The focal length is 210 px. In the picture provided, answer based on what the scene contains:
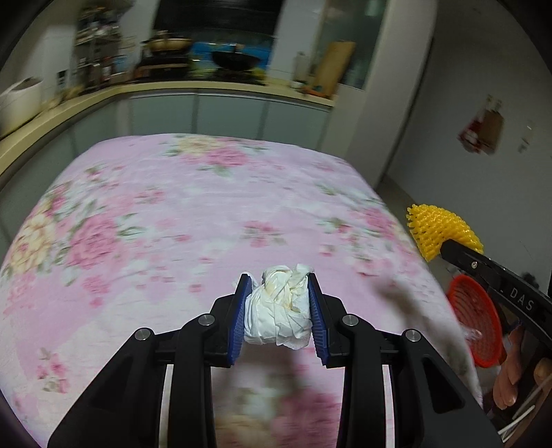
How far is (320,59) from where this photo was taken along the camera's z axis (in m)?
1.121

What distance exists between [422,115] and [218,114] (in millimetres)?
2111

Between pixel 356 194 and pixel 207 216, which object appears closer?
pixel 207 216

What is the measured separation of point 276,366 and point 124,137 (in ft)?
1.677

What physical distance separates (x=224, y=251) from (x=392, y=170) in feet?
8.563

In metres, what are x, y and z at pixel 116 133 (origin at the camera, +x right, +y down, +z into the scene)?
(-0.841, -0.504, 0.807)

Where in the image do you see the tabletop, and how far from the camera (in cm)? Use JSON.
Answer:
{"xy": [172, 213], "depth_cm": 24.4}

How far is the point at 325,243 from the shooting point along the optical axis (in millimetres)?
264

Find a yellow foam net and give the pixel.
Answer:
(440,227)

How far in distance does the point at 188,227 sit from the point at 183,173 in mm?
124

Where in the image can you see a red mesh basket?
(474, 324)

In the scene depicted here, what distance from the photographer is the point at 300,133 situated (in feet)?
3.743

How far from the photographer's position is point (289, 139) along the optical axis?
115.2cm

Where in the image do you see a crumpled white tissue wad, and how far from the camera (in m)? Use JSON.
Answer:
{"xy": [278, 315], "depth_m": 0.098}

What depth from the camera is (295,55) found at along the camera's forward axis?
120.5 cm

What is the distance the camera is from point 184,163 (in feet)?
1.087

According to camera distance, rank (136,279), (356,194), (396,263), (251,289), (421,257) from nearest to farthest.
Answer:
(251,289), (136,279), (396,263), (421,257), (356,194)

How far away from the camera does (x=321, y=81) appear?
105.2 centimetres

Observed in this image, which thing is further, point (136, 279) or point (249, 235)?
point (249, 235)

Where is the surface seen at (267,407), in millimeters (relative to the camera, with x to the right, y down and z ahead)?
(-6, 133, 117)

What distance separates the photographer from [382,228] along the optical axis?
0.312m
